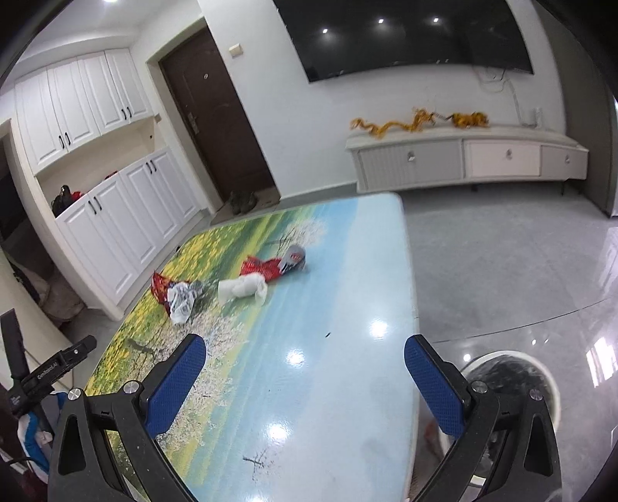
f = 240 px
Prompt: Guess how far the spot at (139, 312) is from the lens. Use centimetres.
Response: About 44.2 cm.

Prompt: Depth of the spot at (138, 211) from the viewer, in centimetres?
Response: Around 166.1 cm.

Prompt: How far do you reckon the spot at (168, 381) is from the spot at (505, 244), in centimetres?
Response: It's about 122.5 cm.

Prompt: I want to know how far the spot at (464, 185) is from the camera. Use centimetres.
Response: I'd say 126.0 cm.

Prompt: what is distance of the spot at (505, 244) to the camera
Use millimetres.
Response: About 799 mm.

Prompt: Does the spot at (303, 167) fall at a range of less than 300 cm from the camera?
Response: Yes.

